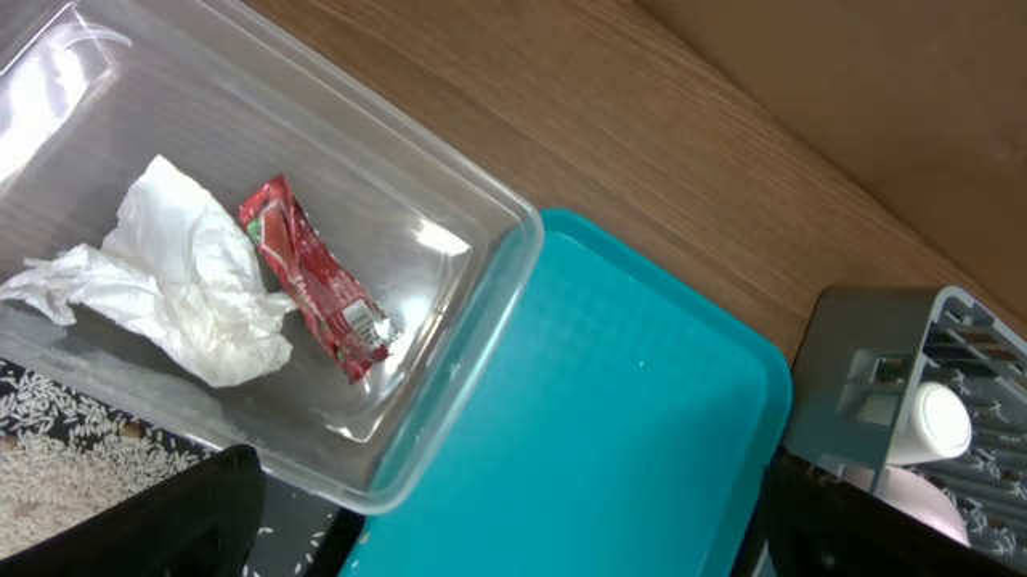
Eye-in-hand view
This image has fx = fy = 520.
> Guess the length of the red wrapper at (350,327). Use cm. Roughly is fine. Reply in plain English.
I'd guess 13 cm.
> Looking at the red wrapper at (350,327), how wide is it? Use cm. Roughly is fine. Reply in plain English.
Approximately 3 cm.
